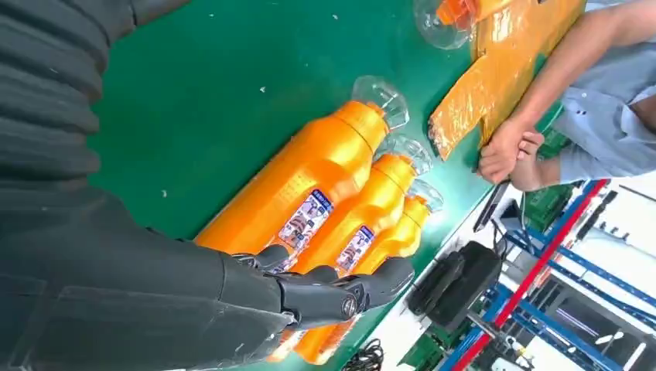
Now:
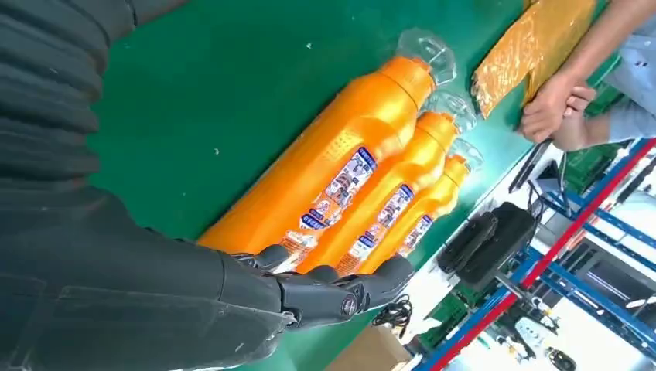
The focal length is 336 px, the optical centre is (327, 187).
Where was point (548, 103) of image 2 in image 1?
[503, 147]
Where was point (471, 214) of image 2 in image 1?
[438, 254]
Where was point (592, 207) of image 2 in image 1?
[554, 244]
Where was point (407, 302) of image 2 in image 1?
[378, 348]
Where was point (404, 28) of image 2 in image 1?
[358, 76]
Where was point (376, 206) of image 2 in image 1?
[335, 249]
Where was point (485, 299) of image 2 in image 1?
[460, 340]
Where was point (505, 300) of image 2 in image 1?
[480, 340]
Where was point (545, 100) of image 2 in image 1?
[500, 143]
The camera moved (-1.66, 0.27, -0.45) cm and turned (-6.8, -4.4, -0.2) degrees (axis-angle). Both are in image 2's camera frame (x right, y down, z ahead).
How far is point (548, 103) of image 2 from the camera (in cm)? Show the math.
Same point in image 1: (503, 147)
Lens distortion: small
With the camera's turn undone = (503, 147) rotated by (6.8, 4.4, 0.2) degrees = (542, 104)
Parallax in x = 542 - 548 = -6 px, too small to triangulate
Estimated depth ~ 56.6 cm
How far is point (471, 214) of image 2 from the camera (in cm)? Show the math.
Same point in image 1: (438, 254)
Lens distortion: small
With the camera's turn undone = (438, 254) rotated by (6.8, 4.4, 0.2) degrees = (465, 215)
Parallax in x = 465 - 471 = -6 px, too small to triangulate
Estimated depth ~ 79.8 cm
